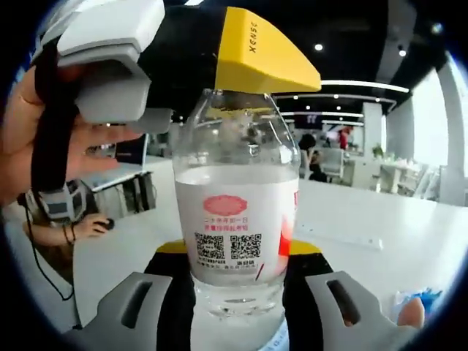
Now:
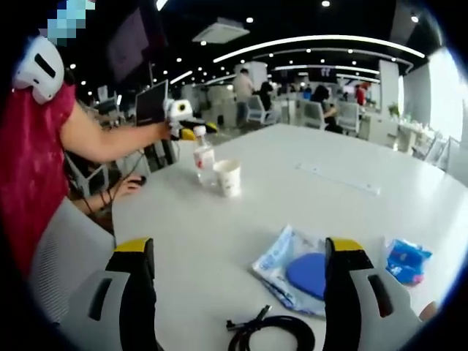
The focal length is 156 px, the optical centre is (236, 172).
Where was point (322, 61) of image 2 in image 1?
[308, 107]
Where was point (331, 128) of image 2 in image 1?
[316, 176]
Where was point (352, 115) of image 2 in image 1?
[336, 161]
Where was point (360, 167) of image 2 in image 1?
[357, 219]
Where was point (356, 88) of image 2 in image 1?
[339, 133]
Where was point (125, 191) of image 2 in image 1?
[90, 233]
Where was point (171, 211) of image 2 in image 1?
hidden
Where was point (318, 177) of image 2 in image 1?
[315, 238]
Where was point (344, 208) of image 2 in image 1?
[349, 272]
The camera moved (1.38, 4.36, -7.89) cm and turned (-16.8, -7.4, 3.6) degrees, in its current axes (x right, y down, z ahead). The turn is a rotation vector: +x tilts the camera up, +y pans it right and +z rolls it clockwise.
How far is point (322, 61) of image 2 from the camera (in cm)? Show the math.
In image 1: (308, 107)
Lens distortion: too large to triangulate
Estimated depth ≈ 342.1 cm
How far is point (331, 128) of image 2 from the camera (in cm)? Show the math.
In image 1: (316, 176)
Lens distortion: too large to triangulate
Estimated depth ≈ 201.7 cm
